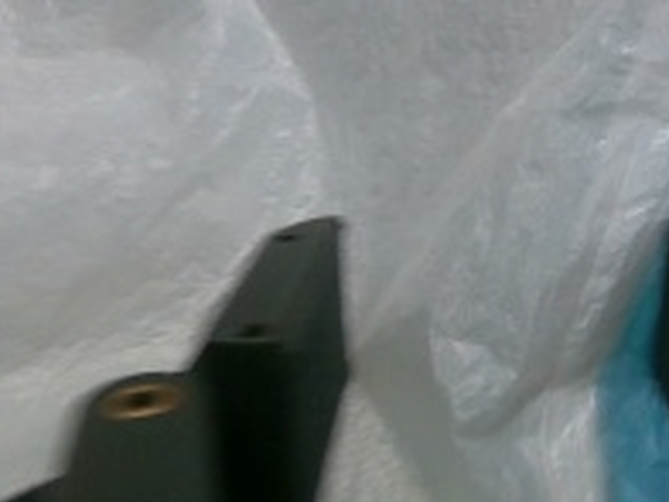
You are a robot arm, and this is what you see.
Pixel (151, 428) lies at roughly 7.1 centimeters from the camera.
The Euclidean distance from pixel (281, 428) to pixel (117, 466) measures 1.8 centimeters.
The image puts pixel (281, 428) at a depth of 7.9 centimeters.
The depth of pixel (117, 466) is 6.8 centimeters.
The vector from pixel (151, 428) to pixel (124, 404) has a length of 0.5 centimeters.
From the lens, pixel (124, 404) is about 7.5 centimeters away.
